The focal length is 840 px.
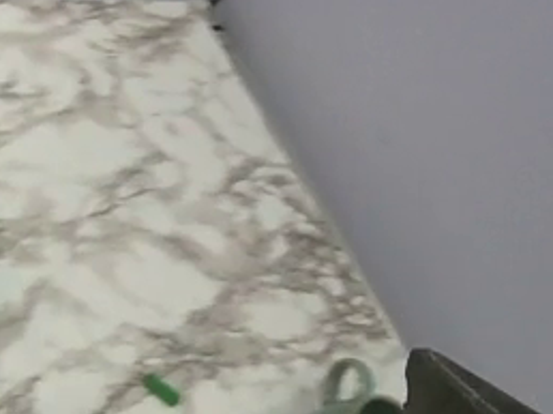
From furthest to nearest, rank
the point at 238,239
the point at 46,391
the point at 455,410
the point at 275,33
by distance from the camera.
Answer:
the point at 275,33 → the point at 238,239 → the point at 46,391 → the point at 455,410

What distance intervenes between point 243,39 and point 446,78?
0.266m

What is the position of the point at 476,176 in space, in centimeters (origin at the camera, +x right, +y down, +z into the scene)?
(19.8, -2.9, 86.1)

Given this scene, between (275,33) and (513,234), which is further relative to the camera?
(275,33)

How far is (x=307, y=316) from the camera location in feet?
2.640

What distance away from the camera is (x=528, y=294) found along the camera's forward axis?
0.843m

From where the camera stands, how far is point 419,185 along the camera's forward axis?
0.900 meters

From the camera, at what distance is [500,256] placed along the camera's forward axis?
2.807 feet

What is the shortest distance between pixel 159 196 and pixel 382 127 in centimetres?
27.9

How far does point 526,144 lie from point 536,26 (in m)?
0.108

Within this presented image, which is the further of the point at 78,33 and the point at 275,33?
the point at 275,33

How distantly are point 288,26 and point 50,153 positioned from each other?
0.373 meters

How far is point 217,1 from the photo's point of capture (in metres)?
1.026

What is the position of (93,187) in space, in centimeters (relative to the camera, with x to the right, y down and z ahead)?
(-15.8, -1.6, 71.6)

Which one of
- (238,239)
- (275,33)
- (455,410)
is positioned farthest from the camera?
(275,33)

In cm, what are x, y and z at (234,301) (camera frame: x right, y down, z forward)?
(-3.9, 8.5, 75.3)

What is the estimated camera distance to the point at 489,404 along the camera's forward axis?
113mm

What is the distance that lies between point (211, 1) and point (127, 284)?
1.507 feet

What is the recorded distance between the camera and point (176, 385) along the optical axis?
66.0 cm

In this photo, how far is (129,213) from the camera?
72.7 cm

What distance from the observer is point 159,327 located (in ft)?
2.233

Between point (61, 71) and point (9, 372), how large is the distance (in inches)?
12.19

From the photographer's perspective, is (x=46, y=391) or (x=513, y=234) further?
(x=513, y=234)
